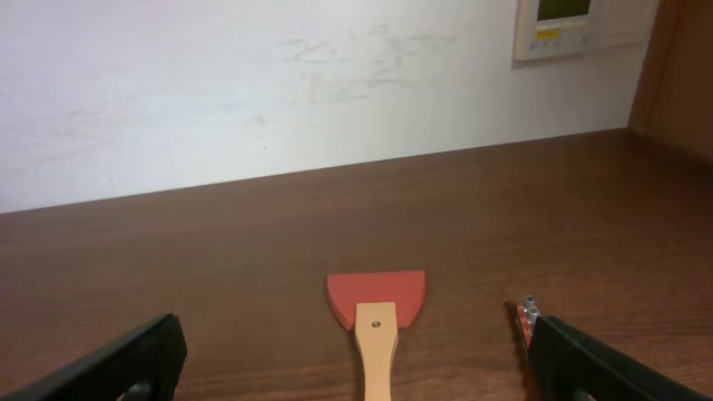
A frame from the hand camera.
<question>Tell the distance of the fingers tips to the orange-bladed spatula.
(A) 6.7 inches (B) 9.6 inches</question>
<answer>B</answer>
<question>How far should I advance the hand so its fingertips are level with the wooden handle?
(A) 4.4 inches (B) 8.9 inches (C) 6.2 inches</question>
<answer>C</answer>
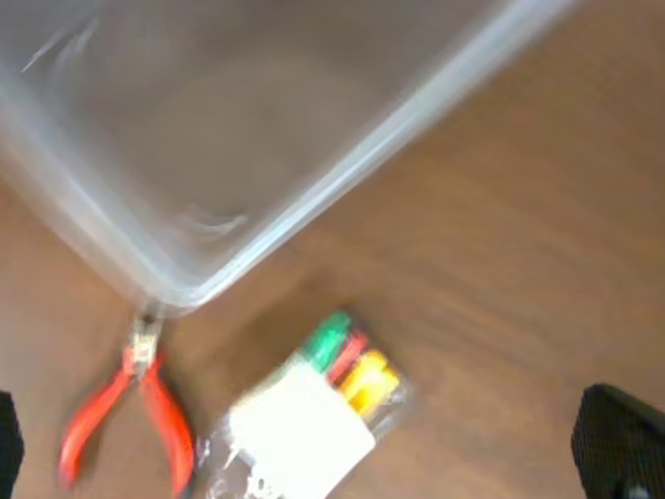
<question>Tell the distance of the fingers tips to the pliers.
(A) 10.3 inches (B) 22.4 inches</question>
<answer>A</answer>
